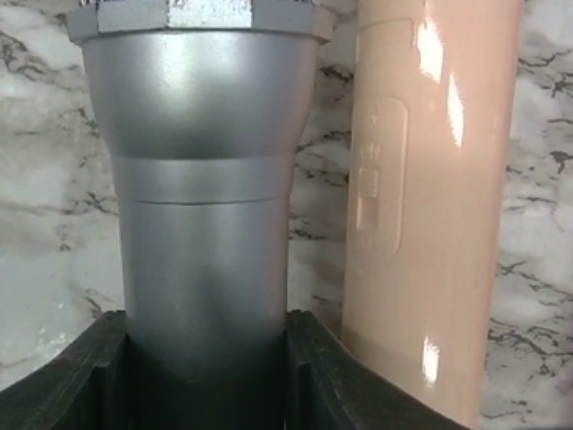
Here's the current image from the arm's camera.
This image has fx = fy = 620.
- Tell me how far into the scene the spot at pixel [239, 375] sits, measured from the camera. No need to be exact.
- 12 centimetres
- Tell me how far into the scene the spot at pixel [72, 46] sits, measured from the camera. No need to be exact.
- 16 centimetres
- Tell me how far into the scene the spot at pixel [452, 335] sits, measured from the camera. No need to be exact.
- 13 centimetres
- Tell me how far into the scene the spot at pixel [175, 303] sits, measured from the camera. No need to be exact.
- 12 centimetres
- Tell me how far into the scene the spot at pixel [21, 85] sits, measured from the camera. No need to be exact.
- 16 centimetres
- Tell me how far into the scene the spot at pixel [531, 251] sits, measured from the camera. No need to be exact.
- 17 centimetres
